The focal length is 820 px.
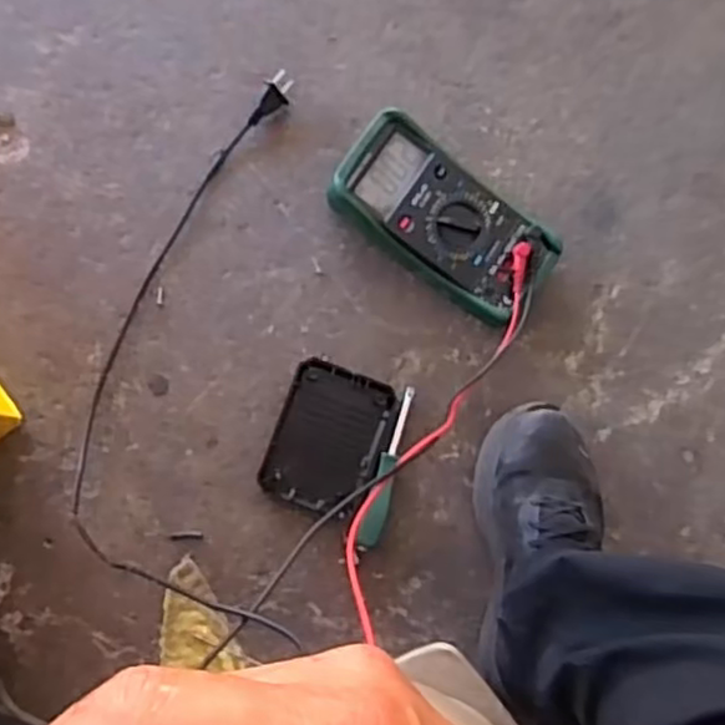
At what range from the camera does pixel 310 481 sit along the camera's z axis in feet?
2.372

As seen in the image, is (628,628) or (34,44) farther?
(34,44)

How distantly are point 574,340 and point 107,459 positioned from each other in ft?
1.433

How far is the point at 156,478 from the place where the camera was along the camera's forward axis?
0.707 meters

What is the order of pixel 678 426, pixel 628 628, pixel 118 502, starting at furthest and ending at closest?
pixel 678 426
pixel 118 502
pixel 628 628

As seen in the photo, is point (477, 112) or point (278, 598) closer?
point (278, 598)

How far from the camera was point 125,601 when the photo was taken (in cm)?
69.2

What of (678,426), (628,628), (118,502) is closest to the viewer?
(628,628)

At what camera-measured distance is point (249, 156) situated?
74.4cm

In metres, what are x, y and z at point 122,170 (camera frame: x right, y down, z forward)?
(-0.212, -0.167, 0.733)

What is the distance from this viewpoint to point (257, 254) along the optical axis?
73.8 centimetres

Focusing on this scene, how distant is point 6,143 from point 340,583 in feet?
1.585

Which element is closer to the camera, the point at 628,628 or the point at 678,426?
the point at 628,628

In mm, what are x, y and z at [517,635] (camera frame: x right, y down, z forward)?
(120, 212, 618)

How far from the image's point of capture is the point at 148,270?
2.377ft

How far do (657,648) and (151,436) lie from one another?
45.0 centimetres

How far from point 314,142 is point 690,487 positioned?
0.468 m

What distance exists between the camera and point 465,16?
789 mm

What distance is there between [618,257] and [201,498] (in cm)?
44.4

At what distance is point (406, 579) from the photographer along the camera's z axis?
72.7 centimetres

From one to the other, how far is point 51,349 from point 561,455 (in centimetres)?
44.9

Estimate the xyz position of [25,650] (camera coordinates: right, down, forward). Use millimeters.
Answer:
(-292, 250, 673)

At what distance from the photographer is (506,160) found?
78.1 centimetres
